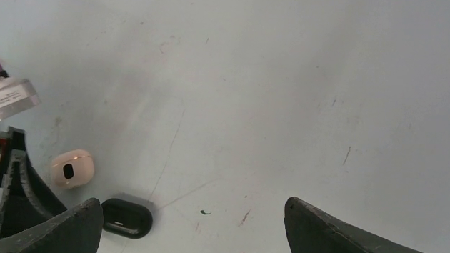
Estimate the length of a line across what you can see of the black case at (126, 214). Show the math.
Actual size: about 3.7 cm
Endpoints: (121, 235), (130, 202)
Size in pixels = sqrt((130 - 121)^2 + (235 - 202)^2) = 34 px
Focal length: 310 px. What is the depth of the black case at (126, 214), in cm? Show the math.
Depth = focal length * actual size / size in pixels = 310 * 3.7 / 34 = 33.7 cm
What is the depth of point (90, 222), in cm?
13.3
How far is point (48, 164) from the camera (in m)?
0.40
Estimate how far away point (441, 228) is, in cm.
32.5
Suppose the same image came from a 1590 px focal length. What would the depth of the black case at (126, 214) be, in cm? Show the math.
Depth = focal length * actual size / size in pixels = 1590 * 3.7 / 34 = 173.0 cm
